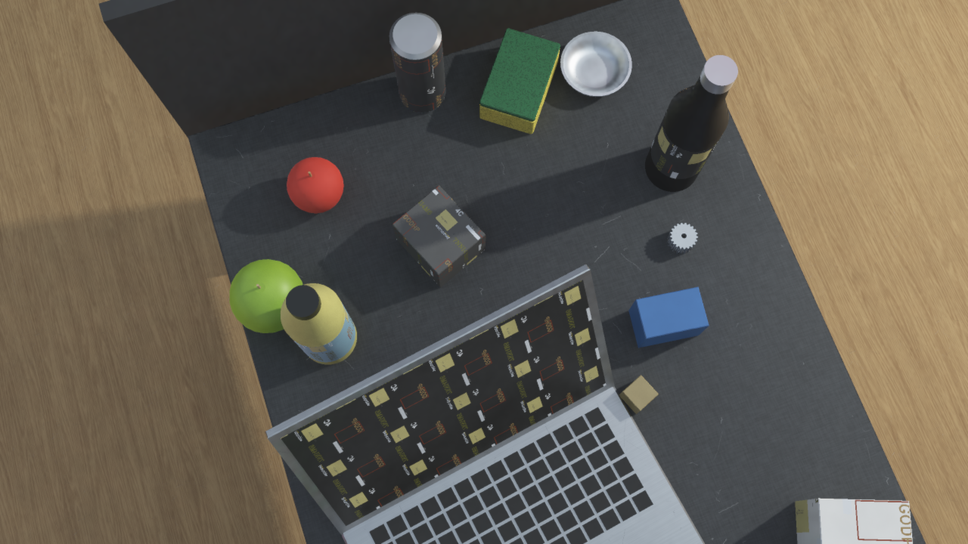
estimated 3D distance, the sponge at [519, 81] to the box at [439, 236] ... 8 inches.
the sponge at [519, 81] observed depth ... 42 inches.
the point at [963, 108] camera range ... 70 inches.
